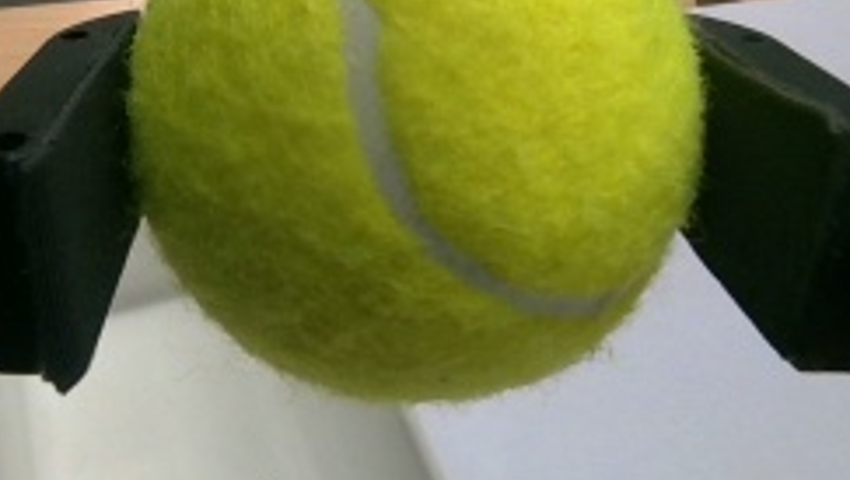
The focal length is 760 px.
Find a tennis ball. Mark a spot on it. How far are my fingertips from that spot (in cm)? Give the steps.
Where the fingertips would meet: at (386, 97), depth ≈ 10.8 cm
Tennis ball: at (418, 103), depth ≈ 5.9 cm
Forward = object depth − fingertip depth = 5.9 − 10.8 = -4.9 cm
Right of the fingertips ≈ 0.0 cm
Down from the fingertips ≈ 0.3 cm
Straight-line distance = √(forward² + right² + down²) = √((-4.9)² + 0.0² + 0.3²) = 4.9 cm
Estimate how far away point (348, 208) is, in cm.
6.1
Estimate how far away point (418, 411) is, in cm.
27.8
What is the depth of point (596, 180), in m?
0.062
